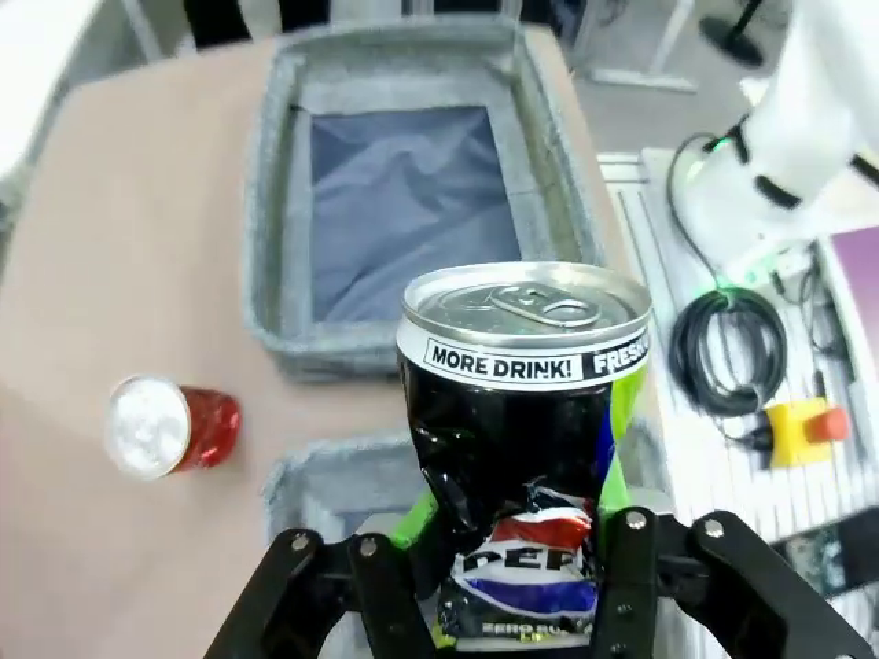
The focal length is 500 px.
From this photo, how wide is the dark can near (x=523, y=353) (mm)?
around 53 mm

